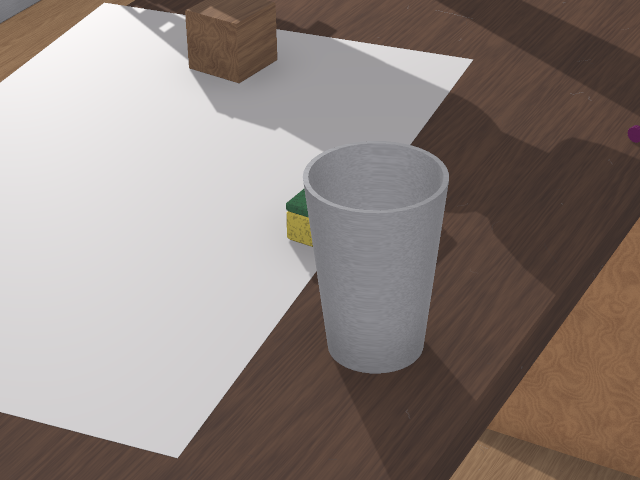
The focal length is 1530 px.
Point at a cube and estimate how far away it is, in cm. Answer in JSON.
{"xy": [231, 37], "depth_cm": 118.3}
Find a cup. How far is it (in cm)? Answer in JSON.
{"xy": [375, 248], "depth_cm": 82.3}
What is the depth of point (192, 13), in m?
1.195
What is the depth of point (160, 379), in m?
0.878
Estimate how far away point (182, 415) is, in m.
0.850
